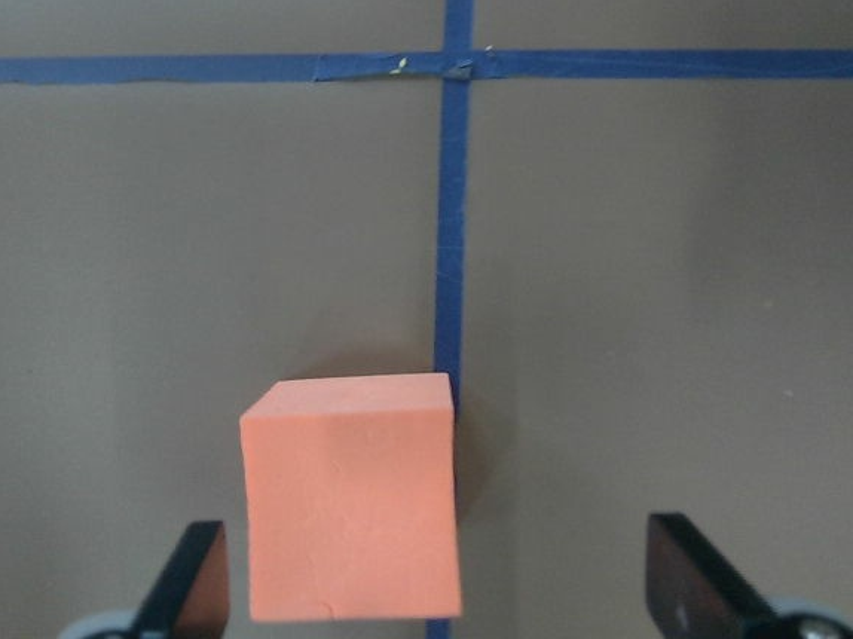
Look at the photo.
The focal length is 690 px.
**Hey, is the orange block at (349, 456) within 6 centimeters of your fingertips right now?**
Yes.

